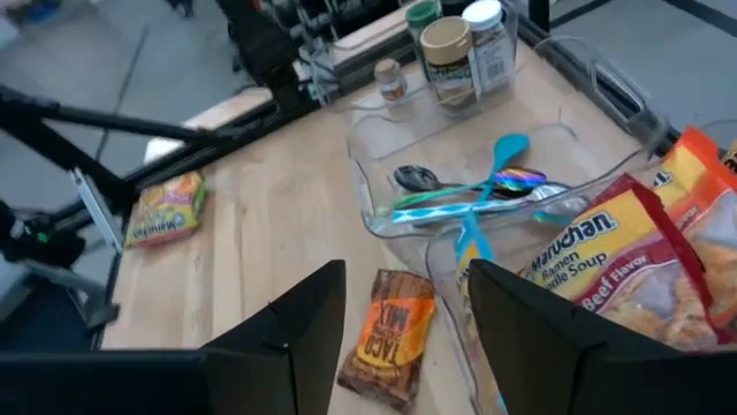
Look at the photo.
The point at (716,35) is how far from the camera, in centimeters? 146.1
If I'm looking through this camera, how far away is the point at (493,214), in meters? 0.394
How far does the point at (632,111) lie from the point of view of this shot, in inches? 15.7
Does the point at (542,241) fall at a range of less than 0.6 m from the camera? yes
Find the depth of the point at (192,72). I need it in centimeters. 298.8
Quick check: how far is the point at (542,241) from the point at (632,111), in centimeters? 18.1
